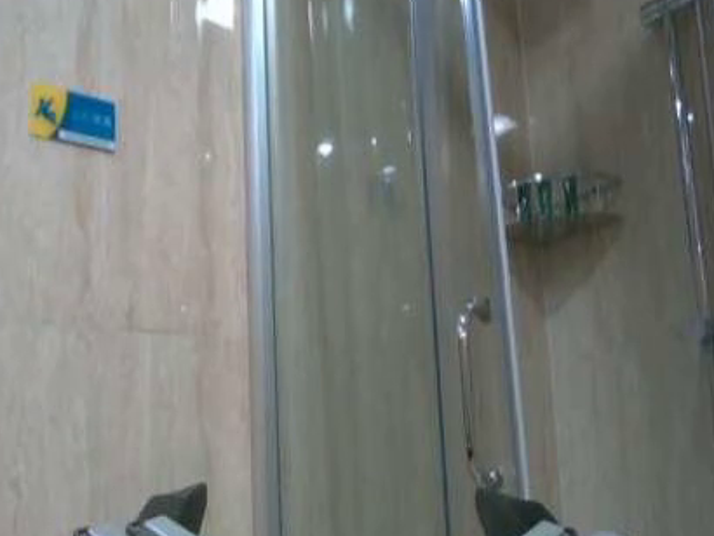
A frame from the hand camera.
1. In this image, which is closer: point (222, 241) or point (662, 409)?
That would be point (222, 241).
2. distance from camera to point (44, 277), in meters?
Estimated at 0.749 meters.
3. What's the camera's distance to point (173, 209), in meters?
The camera is 0.884 meters from point (173, 209).
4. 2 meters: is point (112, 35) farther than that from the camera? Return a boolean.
False
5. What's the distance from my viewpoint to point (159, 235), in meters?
About 0.861 meters.
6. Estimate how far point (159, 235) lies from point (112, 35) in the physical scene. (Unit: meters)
Looks like 0.246 meters.
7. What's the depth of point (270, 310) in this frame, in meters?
Roughly 0.922 meters.
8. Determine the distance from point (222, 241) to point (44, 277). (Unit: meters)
The distance is about 0.276 meters.
